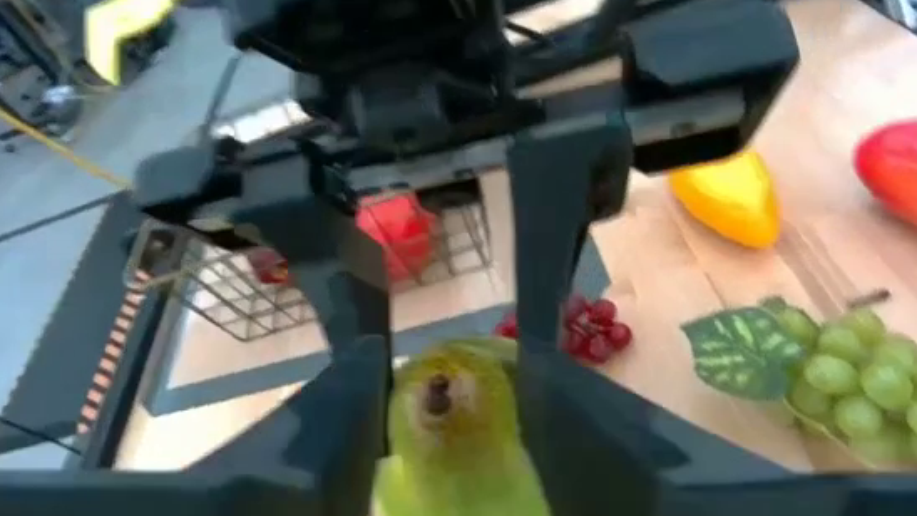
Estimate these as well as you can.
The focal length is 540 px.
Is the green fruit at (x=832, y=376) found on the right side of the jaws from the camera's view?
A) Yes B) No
A)
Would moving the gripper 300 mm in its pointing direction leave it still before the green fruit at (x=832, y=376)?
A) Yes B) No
B)
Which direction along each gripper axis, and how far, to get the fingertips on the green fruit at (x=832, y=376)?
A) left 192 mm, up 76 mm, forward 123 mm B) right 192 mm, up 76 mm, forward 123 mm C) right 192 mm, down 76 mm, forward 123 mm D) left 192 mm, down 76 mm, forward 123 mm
C)
